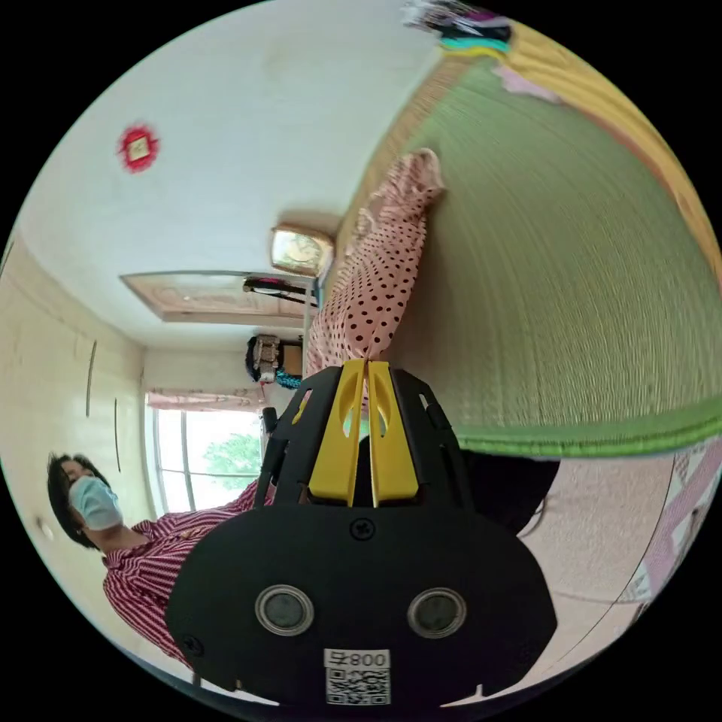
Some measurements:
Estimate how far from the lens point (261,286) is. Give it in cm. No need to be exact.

143

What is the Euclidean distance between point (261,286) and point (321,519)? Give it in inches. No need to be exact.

67

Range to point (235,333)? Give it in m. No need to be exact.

2.43

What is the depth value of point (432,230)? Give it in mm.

380

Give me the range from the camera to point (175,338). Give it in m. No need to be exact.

2.32

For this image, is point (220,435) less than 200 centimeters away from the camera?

no

